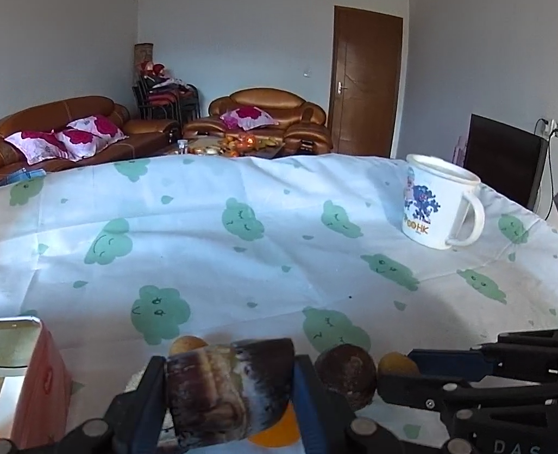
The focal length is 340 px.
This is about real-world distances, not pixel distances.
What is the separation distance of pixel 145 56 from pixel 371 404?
4.84 metres

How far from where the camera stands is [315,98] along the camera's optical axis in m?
4.06

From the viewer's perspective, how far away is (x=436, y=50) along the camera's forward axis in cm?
294.8

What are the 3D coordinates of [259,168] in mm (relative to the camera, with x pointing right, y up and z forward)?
(-23, 74, 417)

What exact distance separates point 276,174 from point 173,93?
3.78 meters

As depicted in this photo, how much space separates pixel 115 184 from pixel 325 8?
4.35m

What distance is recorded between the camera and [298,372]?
0.10m

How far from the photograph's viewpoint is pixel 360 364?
16.8cm

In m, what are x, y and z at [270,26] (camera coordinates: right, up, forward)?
(-0.005, 2.597, 3.727)

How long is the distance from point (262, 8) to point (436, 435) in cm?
458.0

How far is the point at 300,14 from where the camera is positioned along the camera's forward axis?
3.64 m

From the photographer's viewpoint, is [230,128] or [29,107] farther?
[230,128]

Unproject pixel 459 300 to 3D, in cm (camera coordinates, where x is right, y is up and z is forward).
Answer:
(17.8, -6.3, 28.2)

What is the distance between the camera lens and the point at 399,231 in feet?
1.36

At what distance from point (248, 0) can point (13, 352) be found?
181.59 inches

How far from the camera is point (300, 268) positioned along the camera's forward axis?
29.6 cm

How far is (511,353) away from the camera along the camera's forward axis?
0.15 metres

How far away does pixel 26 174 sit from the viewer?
1184 mm

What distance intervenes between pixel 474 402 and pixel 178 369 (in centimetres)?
12.4

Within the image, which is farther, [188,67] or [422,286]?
[188,67]

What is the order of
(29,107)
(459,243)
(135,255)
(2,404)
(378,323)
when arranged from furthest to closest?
(29,107), (459,243), (135,255), (378,323), (2,404)

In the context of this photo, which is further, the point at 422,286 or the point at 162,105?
the point at 162,105

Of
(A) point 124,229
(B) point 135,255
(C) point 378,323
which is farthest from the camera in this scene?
(A) point 124,229
